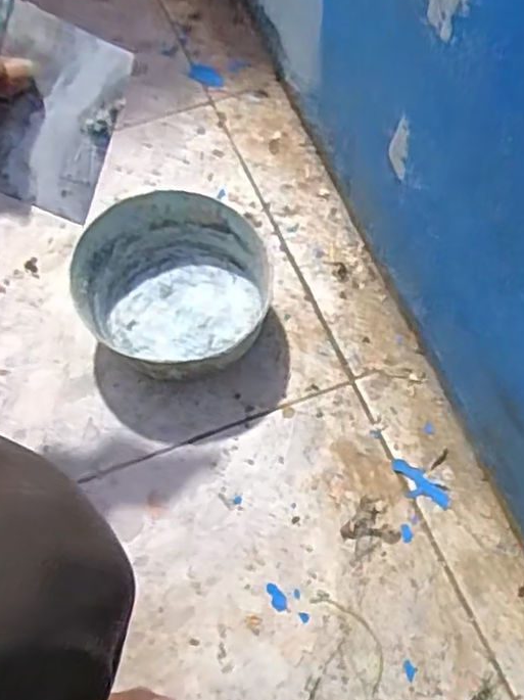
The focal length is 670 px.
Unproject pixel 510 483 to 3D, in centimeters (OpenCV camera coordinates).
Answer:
(22.5, 12.1, 58.3)

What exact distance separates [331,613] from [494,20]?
0.45 metres

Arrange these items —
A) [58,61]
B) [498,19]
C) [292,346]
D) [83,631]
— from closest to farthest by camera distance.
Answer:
[83,631], [498,19], [58,61], [292,346]

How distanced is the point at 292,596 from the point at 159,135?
0.57 meters

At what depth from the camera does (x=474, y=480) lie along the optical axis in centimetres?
60.8

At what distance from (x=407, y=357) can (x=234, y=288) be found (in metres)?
0.20

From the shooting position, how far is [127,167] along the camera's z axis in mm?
832

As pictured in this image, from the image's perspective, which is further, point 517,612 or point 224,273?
point 224,273

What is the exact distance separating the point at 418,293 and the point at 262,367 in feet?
0.56

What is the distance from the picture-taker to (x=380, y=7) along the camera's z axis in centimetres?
58.0

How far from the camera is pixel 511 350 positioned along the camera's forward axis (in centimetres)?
51.4

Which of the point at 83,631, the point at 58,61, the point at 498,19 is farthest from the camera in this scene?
the point at 58,61

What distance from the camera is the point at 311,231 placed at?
2.545 feet

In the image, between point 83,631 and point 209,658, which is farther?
point 209,658

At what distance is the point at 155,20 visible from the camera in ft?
3.19

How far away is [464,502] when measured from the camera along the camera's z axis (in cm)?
59.9

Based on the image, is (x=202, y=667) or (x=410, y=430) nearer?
(x=202, y=667)

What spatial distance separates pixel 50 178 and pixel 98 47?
3.68 inches

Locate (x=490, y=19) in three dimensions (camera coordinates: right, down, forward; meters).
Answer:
(0.139, -0.193, 0.434)

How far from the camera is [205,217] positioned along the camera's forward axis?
0.72 m

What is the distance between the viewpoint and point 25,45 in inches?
20.19

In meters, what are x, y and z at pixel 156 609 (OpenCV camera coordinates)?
(-0.092, 0.226, 0.565)

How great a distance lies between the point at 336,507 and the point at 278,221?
339 millimetres
